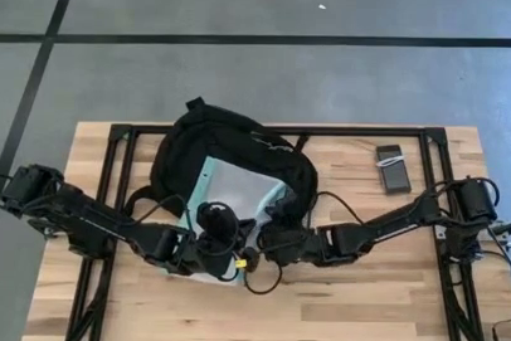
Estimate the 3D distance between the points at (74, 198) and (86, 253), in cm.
28.7
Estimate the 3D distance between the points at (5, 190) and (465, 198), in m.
0.788
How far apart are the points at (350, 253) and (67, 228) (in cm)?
57.7
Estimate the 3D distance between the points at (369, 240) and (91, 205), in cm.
51.0
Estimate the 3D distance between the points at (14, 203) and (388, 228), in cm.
65.6
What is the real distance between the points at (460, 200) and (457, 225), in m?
0.048
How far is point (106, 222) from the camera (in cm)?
70.4
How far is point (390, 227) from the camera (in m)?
0.741
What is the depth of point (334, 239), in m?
0.820
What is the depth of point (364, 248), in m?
0.789
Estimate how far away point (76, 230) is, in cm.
85.1
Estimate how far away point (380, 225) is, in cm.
75.7
